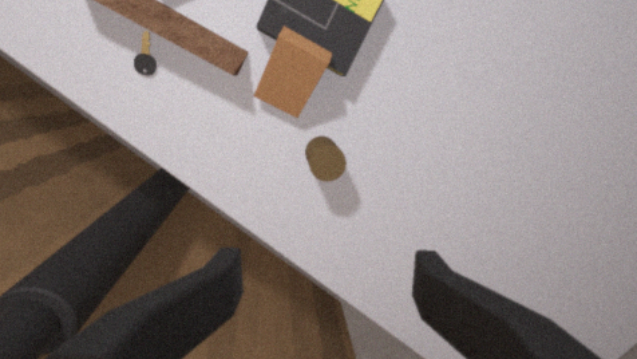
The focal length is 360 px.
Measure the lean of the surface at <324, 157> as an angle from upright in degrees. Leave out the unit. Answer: 90
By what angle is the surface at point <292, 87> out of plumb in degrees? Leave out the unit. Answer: 57
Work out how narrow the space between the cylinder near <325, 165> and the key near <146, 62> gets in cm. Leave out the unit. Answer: 17
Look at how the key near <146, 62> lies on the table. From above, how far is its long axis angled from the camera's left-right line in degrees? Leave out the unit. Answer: 79
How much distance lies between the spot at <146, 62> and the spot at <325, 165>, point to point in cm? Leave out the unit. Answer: 21
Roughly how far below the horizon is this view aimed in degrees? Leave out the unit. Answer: 73
